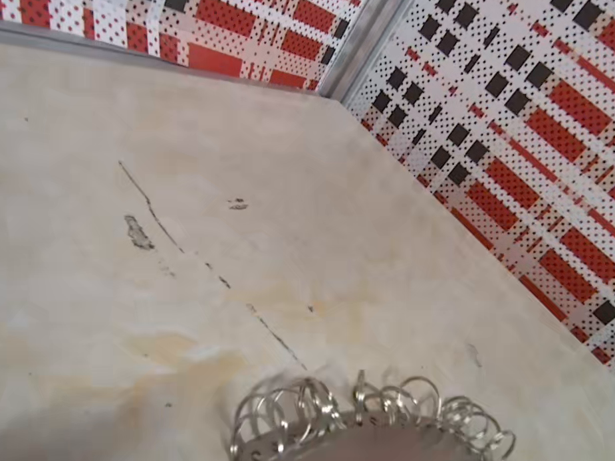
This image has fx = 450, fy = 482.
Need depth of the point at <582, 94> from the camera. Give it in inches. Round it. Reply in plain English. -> In camera coordinates, the point at <582, 94> has a depth of 19 inches.
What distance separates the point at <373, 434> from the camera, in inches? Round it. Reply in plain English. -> In camera coordinates, the point at <373, 434> has a depth of 8 inches.
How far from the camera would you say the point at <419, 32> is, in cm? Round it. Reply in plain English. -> Looking through the camera, the point at <419, 32> is about 57 centimetres away.
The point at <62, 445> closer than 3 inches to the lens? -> No.
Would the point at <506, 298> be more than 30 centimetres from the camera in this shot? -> Yes.
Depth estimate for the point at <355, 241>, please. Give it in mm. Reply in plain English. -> The depth of the point at <355, 241> is 334 millimetres.
